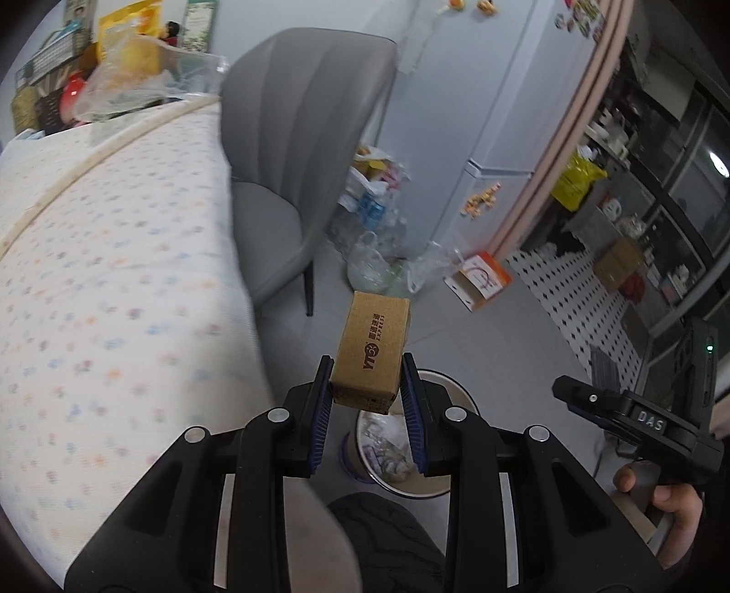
1. Jaw opening for the box at (366, 373)?
2.5 centimeters.
2. Tell me how long the box at (366, 373) is, end to end.
5.0 centimeters.
